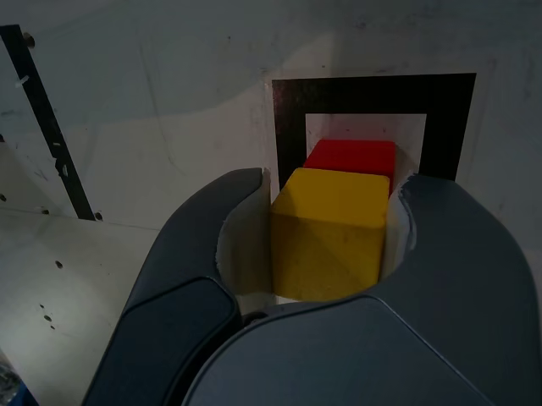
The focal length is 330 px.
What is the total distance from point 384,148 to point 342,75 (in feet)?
0.140

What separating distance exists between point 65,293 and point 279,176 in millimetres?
300

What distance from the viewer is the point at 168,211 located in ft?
0.822

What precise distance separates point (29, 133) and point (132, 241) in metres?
0.117

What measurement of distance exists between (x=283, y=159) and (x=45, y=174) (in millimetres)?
213

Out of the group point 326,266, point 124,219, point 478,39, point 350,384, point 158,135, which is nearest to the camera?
point 350,384

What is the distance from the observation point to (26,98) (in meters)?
0.244

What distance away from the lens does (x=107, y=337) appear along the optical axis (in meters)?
0.377

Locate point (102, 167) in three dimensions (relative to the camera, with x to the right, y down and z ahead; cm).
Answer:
(-12.7, -2.7, 25.2)

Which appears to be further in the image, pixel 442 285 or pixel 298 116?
pixel 298 116

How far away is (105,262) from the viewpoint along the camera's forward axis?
12.15 inches

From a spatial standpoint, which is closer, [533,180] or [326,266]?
[326,266]

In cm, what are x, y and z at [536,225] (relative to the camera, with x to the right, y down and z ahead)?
(13.9, 1.1, 16.9)

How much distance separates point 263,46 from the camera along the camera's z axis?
172 mm

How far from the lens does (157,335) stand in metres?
0.063

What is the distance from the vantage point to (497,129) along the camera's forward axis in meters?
0.155

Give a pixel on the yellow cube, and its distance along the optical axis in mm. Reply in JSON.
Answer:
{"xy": [330, 233], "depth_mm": 104}

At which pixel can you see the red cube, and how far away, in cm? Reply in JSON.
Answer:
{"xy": [352, 156], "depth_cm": 15.8}

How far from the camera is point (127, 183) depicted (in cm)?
25.1
